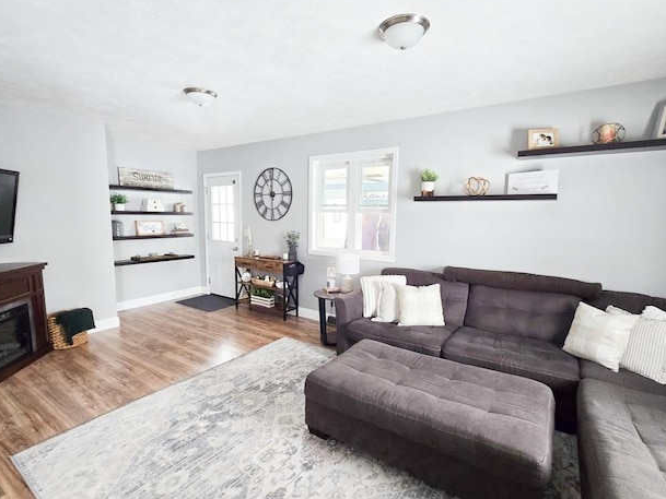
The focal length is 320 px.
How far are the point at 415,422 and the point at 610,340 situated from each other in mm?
1513

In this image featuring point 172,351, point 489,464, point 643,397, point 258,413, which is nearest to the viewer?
point 489,464

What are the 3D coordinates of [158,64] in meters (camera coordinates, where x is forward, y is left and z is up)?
(2.16, 1.22, 1.29)

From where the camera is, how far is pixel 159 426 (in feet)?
6.92

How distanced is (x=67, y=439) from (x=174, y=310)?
270 centimetres

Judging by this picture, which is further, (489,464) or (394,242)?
(394,242)

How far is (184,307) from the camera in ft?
15.6

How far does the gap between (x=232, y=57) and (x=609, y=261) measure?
3.28 m

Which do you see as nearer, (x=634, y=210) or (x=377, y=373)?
(x=377, y=373)

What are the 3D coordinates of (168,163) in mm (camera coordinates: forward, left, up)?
(4925, 2596, 1365)

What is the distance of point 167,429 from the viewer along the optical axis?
2081mm

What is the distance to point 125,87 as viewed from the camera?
8.44ft

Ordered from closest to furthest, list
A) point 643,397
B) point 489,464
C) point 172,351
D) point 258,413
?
1. point 489,464
2. point 643,397
3. point 258,413
4. point 172,351

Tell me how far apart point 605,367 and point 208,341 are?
3.46 metres

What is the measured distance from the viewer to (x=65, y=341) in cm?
323

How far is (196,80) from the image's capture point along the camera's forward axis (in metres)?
2.42

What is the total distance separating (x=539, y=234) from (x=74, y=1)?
11.7 ft

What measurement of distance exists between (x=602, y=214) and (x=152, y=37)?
3.49 meters

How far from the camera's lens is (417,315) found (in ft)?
9.35

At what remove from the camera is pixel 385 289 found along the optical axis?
3.01 metres

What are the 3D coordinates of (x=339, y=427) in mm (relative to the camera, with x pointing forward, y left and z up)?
(1886, -37, -1058)

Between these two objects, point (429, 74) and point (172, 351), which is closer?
point (429, 74)

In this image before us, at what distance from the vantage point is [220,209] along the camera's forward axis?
5212 mm
